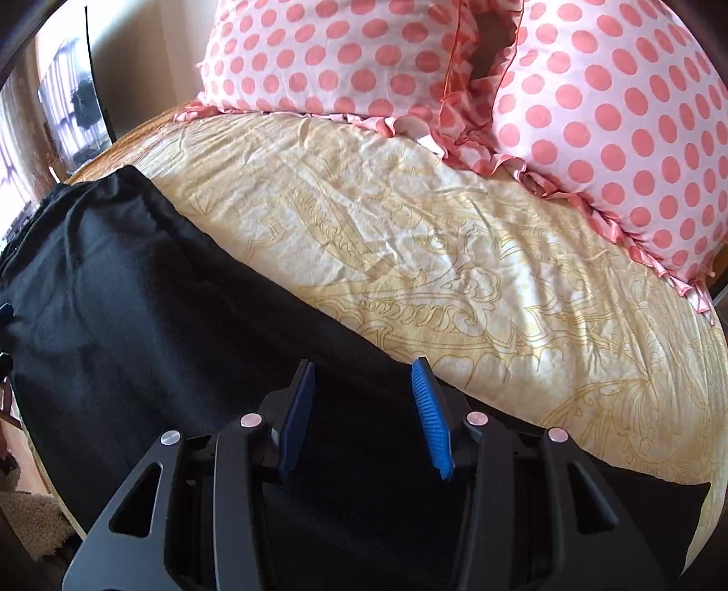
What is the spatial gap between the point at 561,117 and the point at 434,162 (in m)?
0.150

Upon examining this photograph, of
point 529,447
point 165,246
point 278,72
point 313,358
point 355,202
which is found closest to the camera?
point 529,447

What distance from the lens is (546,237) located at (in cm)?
19.5

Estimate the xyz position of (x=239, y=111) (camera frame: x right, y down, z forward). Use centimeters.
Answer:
(-19.3, -28.8, 33.7)

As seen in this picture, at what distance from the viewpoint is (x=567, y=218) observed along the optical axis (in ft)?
0.710

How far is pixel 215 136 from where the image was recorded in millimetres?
289

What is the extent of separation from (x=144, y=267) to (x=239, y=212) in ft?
0.290

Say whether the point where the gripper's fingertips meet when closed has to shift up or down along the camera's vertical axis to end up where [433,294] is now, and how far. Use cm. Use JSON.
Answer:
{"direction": "up", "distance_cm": 3.7}

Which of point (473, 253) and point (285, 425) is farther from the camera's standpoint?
point (473, 253)

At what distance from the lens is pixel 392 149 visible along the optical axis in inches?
10.03

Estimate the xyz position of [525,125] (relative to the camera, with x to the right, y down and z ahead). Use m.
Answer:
(0.170, -0.179, 0.218)

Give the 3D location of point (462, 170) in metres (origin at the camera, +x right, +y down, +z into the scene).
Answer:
(0.094, -0.120, 0.238)

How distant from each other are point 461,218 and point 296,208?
12.6 centimetres

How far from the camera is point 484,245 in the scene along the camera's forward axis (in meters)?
0.185

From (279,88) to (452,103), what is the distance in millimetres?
222

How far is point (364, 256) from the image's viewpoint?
0.176 metres

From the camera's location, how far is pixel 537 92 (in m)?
0.190

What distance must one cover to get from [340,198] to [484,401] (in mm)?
172

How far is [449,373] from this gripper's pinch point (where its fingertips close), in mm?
42

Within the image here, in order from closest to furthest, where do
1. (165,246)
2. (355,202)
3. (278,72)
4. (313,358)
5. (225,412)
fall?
(225,412) < (313,358) < (165,246) < (355,202) < (278,72)

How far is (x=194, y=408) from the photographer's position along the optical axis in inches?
3.83

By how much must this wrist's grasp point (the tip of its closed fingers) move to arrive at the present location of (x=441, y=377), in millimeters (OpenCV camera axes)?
(38, 4, 3)

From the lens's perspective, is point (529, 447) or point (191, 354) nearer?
point (529, 447)

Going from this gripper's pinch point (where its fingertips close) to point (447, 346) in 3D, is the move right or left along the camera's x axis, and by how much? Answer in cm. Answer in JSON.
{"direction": "right", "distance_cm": 4.3}

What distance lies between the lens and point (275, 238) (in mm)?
183

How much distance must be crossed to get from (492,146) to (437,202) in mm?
137

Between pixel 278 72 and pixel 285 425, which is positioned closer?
pixel 285 425
